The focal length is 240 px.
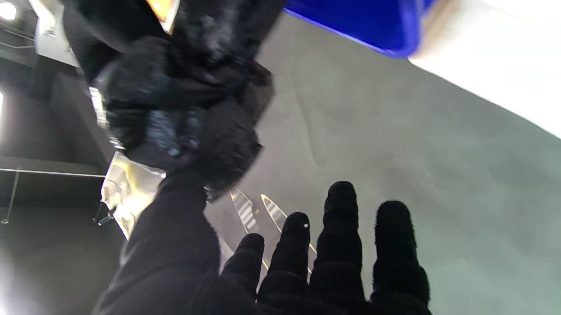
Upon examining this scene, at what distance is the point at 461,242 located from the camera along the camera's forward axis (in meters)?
0.41

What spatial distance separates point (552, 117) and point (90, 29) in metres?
0.60

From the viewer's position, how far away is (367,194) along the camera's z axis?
1.661 feet

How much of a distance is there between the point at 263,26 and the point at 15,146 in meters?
4.47

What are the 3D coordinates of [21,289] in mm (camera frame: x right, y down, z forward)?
(-2442, 1178, 2244)

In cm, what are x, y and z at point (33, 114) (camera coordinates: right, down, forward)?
(-378.6, -83.4, 369.4)

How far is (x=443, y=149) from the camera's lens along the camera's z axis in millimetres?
447

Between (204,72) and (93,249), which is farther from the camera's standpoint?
(93,249)

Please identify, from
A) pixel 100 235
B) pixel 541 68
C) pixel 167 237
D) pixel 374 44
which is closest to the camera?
pixel 167 237

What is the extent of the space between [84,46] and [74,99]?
493.9cm

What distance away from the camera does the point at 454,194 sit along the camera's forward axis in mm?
427

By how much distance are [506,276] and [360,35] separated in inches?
17.35

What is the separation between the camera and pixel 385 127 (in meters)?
0.51

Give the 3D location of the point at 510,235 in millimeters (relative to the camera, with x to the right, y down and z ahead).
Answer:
(376, 109, 377)

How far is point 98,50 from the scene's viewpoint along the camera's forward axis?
15.2 cm

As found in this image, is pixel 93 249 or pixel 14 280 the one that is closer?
pixel 14 280

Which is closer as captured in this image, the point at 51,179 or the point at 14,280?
the point at 14,280

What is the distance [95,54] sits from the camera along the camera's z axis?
0.500 feet

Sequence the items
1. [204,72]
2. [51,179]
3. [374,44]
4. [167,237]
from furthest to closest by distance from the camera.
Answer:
[51,179]
[374,44]
[204,72]
[167,237]

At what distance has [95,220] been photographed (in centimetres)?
331.4

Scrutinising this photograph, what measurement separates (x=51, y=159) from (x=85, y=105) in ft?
3.07

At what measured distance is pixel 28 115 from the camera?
3.60 meters

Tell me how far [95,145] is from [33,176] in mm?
837
